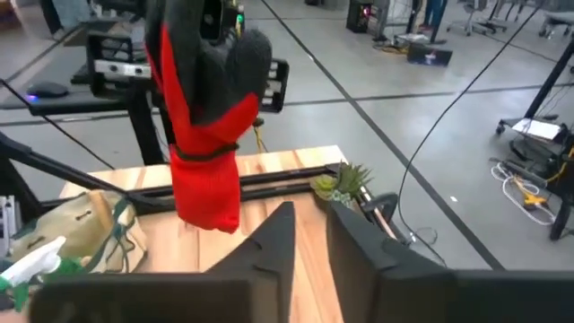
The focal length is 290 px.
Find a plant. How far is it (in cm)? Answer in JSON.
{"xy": [337, 188], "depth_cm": 65.7}
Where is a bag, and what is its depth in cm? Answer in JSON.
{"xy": [94, 219], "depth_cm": 49.1}
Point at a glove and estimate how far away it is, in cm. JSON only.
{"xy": [210, 75], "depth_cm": 16.9}
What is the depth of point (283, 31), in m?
5.034
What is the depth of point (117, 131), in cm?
248.8
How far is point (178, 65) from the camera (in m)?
0.160
